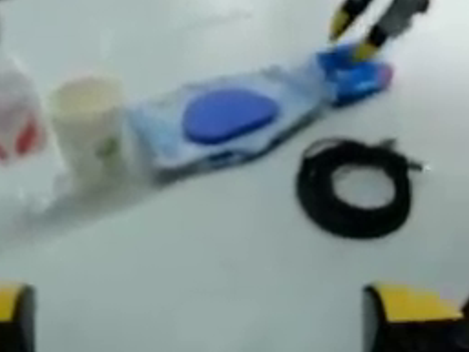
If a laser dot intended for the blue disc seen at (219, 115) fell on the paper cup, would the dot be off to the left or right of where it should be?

left

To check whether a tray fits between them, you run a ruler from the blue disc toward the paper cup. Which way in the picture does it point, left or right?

left

